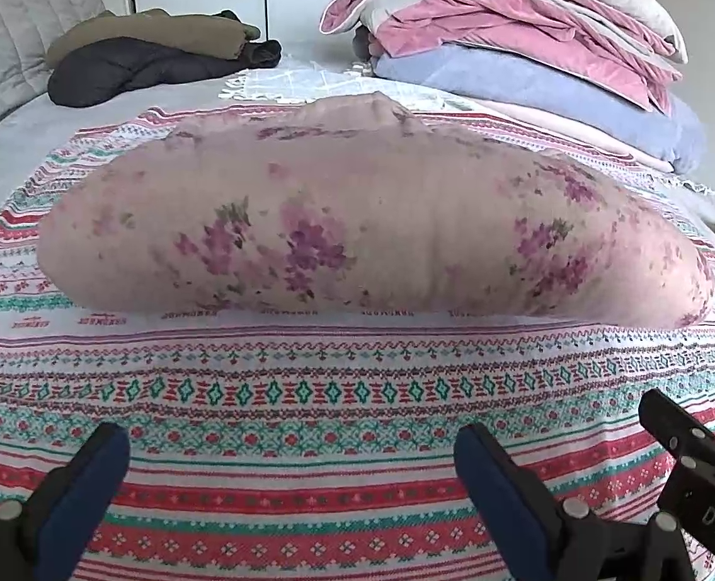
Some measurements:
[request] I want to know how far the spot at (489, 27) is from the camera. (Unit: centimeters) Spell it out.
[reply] sixty-three centimetres
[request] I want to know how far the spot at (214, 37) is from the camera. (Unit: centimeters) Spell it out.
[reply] seventy-four centimetres
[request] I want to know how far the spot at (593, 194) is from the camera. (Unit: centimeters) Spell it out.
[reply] twenty-four centimetres
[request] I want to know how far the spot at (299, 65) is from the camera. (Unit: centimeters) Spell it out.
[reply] eighty-seven centimetres
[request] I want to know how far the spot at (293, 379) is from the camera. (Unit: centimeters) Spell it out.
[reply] twenty-five centimetres
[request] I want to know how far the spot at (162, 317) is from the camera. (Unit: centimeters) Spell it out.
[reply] twenty-seven centimetres
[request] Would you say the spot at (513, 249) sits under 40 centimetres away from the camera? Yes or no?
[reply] yes
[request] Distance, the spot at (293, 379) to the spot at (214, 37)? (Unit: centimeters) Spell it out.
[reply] eighty-seven centimetres
